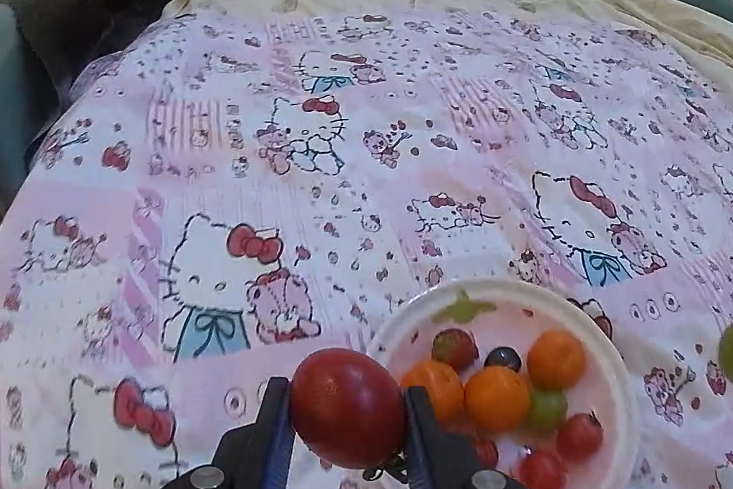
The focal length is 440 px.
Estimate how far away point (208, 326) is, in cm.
28.6
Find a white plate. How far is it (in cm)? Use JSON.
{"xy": [618, 376], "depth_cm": 27.5}
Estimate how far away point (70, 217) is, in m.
0.31
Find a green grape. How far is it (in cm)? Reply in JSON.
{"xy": [549, 407], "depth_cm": 25.9}
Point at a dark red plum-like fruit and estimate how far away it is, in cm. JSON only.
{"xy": [347, 416], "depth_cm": 10.2}
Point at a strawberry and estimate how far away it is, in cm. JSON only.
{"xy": [453, 345], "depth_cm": 28.5}
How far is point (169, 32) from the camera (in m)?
0.50
